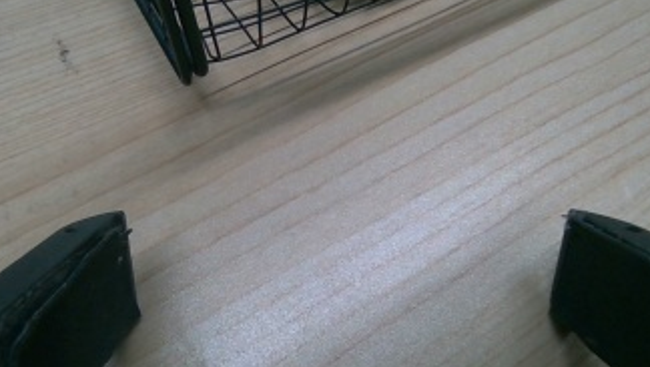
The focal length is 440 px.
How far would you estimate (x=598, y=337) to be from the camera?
0.261 feet

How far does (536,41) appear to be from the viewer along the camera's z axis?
0.463 feet

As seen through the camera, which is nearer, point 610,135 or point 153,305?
point 153,305

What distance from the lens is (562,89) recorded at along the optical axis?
5.20 inches

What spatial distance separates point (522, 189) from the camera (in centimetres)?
11.5

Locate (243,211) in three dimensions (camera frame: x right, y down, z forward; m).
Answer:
(-0.020, 0.007, 0.108)

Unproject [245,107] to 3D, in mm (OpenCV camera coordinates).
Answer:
(-23, -21, 123)

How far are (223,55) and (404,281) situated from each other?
0.279 feet

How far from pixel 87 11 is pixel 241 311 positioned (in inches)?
4.39

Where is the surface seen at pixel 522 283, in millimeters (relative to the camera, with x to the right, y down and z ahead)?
(45, 23, 102)

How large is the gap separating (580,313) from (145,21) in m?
0.141

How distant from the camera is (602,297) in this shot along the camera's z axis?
3.08 inches

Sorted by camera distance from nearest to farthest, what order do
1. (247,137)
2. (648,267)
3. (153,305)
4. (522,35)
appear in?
1. (648,267)
2. (153,305)
3. (247,137)
4. (522,35)

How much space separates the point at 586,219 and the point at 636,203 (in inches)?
1.73

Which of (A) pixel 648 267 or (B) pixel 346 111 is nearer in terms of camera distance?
(A) pixel 648 267

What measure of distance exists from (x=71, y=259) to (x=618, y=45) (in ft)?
0.527

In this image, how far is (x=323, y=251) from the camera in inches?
4.09

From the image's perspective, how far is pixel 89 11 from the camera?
13.8cm

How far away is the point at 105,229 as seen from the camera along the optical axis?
7.4cm

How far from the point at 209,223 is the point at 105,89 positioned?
0.178 ft

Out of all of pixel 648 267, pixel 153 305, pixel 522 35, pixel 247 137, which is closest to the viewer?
pixel 648 267

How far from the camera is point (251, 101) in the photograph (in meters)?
0.124

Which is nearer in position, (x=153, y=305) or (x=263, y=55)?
(x=153, y=305)
